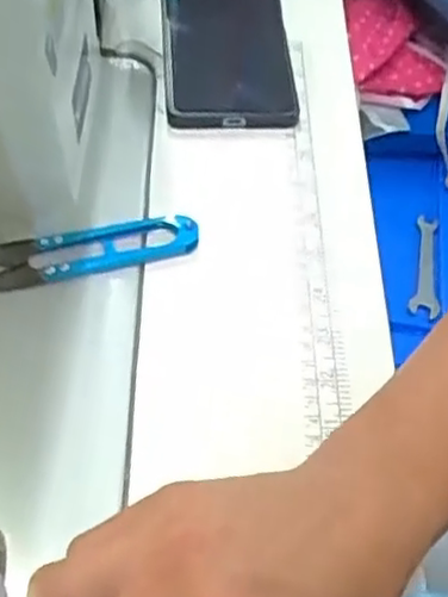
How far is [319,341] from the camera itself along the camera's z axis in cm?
37.3

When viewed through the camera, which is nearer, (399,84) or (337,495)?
(337,495)

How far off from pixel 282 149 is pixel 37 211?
14.5 centimetres

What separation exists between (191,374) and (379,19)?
58.0 centimetres

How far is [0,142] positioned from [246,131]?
14.8 cm

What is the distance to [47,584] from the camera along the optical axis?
0.811 feet

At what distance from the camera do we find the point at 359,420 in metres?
0.296

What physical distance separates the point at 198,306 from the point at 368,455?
224 millimetres

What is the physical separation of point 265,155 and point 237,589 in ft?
0.962

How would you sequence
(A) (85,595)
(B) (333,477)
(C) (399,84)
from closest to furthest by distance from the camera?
1. (A) (85,595)
2. (B) (333,477)
3. (C) (399,84)

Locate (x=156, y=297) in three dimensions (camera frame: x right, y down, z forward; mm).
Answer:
(-41, 0, 491)

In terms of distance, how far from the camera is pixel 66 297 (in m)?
0.377

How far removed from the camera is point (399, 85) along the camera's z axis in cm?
86.4

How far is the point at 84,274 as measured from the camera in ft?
1.272

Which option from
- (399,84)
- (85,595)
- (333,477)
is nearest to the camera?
(85,595)

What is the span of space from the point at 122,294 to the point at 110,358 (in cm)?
3.3

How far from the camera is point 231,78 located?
0.596 m

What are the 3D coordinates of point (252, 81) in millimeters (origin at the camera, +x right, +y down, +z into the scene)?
(21, -154, 580)

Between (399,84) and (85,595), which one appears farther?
(399,84)

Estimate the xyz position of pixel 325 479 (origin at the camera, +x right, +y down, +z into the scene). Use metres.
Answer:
(0.036, 0.065, 0.271)

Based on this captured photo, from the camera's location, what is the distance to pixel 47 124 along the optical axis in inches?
15.06

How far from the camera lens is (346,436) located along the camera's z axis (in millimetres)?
289
